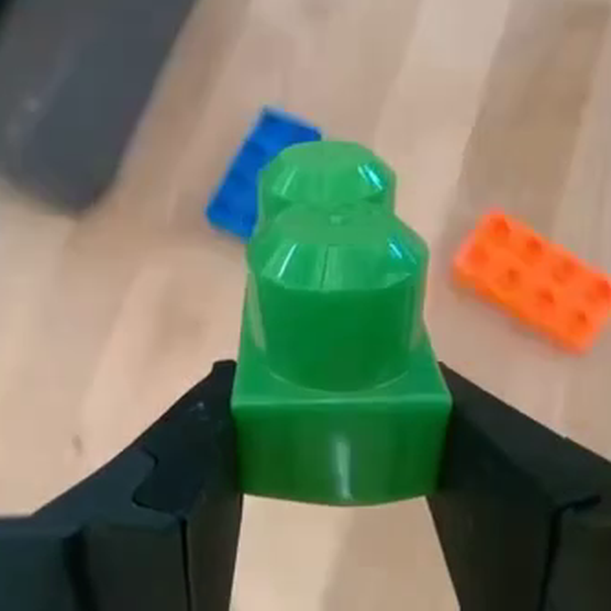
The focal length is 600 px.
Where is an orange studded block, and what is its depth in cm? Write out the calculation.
Pixel: (556, 292)
Opposite edges: (464, 239), (604, 320)
Size in the image = √((604 - 464)² + (320 - 239)²) = 162 px
Actual size ≈ 6.4 cm
Depth = focal length × actual size / size in the image = 600 × 6.4 / 162 = 23.7 cm
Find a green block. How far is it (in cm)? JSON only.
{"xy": [340, 393], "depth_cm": 8.6}
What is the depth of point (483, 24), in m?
0.30
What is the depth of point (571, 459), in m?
0.07
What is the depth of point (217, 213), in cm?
28.4
